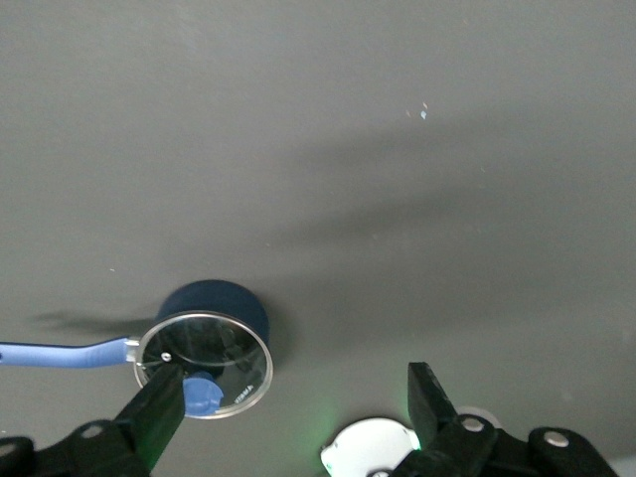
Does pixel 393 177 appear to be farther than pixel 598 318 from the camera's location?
No

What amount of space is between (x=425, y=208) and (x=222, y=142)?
0.272 metres

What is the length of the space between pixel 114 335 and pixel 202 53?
0.408 meters

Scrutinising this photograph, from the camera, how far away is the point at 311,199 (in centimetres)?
49.3

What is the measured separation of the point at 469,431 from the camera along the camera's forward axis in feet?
0.332

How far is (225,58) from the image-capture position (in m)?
0.415

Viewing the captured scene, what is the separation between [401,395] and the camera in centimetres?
65.9

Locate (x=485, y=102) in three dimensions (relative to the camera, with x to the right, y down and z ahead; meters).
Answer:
(0.197, -0.168, 0.460)

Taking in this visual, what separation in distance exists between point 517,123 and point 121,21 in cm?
46.2

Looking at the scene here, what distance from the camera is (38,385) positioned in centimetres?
58.0

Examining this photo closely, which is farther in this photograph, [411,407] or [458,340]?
[458,340]

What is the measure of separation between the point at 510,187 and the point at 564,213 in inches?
3.85

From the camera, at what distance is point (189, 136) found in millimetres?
447

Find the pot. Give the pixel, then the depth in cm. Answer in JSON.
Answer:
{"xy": [214, 339], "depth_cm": 47.9}

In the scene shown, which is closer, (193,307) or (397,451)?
(193,307)

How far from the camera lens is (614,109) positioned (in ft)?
1.562

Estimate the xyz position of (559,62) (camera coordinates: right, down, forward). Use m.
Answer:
(0.279, -0.211, 0.446)

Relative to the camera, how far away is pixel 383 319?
1.921 ft
